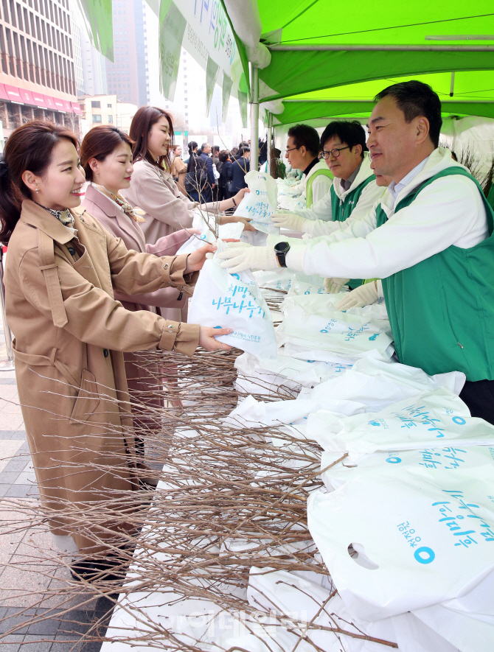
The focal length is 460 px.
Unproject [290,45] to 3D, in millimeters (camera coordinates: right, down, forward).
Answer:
(280, -1793, 2963)

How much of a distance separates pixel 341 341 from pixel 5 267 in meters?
1.14

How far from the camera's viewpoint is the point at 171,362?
1825 mm

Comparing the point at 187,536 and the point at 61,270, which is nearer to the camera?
the point at 187,536

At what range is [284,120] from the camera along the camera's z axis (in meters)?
7.14

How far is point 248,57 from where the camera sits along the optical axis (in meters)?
2.75

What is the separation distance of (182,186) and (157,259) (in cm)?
153

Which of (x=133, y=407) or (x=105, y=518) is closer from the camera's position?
(x=105, y=518)

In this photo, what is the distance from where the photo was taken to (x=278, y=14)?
2.42 meters

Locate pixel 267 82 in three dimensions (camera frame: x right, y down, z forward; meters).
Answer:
(0.14, -1.71, 3.25)

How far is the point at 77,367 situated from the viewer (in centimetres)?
158

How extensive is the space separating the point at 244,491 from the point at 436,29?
3.24 meters

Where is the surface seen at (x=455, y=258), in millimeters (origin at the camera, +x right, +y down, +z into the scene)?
(610, -199, 1359)

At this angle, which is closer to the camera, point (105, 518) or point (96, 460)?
point (105, 518)

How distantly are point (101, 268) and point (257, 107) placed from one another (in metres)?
2.01

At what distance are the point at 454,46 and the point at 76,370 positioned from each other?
328 cm

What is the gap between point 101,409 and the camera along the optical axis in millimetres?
1646

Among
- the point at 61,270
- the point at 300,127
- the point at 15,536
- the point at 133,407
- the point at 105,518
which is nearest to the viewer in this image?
the point at 105,518

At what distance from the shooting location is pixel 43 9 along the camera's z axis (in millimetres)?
14016

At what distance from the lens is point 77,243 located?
5.25 feet

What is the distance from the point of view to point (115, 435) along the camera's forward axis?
1.67m

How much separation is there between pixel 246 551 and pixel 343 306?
1.22 meters

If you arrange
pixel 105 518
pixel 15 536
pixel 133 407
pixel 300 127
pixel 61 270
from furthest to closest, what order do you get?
pixel 300 127
pixel 15 536
pixel 133 407
pixel 61 270
pixel 105 518
